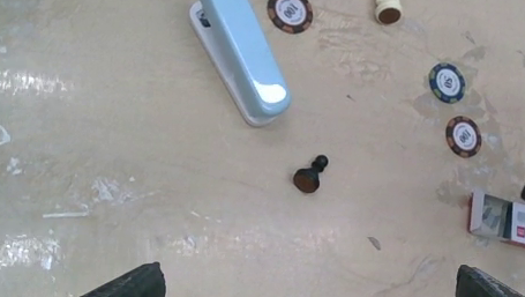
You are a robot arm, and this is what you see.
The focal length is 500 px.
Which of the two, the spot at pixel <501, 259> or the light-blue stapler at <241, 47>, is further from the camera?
the spot at pixel <501, 259>
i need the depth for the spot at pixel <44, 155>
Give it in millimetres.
348 mm
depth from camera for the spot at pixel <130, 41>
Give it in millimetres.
385 mm
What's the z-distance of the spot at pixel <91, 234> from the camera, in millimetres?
342 mm
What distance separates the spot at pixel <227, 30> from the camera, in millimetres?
355 mm
